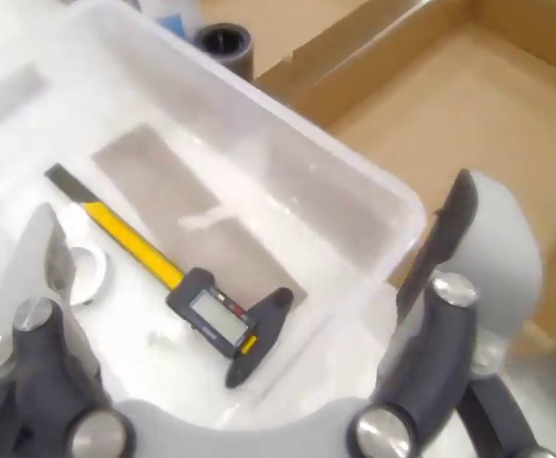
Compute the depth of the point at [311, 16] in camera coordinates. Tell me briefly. The distance from the camera to the point at [311, 16] is 40.6 cm.
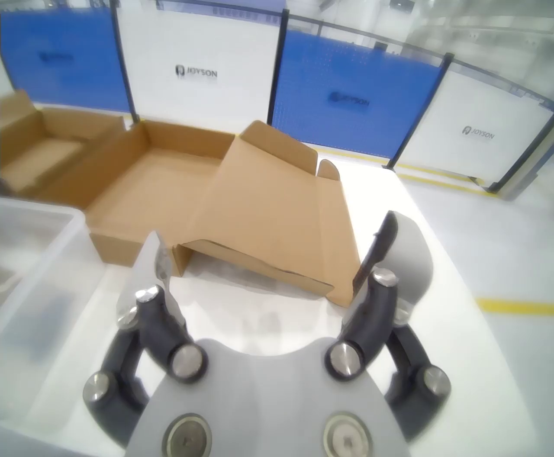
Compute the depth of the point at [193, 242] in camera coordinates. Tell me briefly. The distance from the camera to the point at [193, 242] is 23.6 cm.
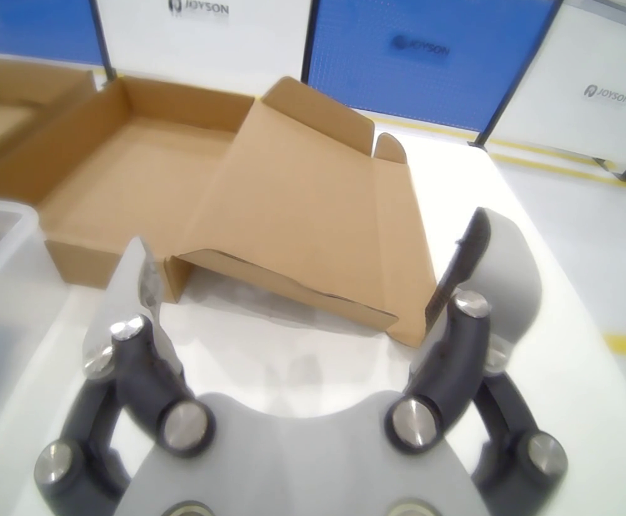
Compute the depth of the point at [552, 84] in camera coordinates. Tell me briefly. The distance from the camera to the point at [552, 84] is 212.5 cm.
